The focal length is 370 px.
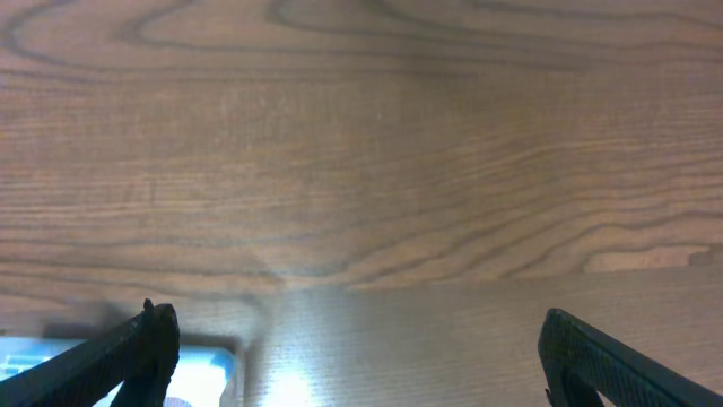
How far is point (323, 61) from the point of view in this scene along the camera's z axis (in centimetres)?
34.0

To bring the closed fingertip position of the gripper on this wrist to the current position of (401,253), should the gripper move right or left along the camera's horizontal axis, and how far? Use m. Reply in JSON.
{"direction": "right", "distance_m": 0.040}

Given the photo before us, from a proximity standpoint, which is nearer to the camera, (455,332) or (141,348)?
(141,348)

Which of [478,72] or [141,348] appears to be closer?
[141,348]

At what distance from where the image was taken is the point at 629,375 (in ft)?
0.214

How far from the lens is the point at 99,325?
0.320m

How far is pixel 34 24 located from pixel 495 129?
433 millimetres

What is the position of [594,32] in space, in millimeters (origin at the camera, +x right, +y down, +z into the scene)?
(230, -165, 352)

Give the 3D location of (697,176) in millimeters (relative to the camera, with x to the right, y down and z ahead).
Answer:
(326, -24, 349)

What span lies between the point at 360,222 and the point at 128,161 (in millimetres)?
217

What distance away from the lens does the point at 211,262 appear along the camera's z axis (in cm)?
32.7

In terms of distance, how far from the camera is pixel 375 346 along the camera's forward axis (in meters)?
0.328

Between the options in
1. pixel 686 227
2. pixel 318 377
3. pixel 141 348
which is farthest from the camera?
pixel 686 227

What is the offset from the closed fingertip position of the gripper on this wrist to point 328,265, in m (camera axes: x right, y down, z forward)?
(-0.027, 0.022, 0.236)

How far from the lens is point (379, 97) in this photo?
34.0 centimetres

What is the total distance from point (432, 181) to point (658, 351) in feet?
0.866

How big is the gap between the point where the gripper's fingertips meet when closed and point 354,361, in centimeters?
25.6

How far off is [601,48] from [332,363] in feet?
1.285

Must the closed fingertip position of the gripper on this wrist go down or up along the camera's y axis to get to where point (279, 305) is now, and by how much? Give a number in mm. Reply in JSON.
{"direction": "down", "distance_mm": 58}

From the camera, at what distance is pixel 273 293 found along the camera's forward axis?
0.327m

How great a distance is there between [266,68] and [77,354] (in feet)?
1.026

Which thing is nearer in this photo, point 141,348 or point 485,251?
point 141,348

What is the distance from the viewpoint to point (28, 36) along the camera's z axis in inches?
12.98

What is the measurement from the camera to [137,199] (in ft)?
1.073

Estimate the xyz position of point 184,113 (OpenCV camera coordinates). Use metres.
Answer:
(-0.158, -0.081, 0.333)

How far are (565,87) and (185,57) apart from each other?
0.358 metres

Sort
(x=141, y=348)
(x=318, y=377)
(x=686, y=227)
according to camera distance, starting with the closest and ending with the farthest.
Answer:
1. (x=141, y=348)
2. (x=318, y=377)
3. (x=686, y=227)
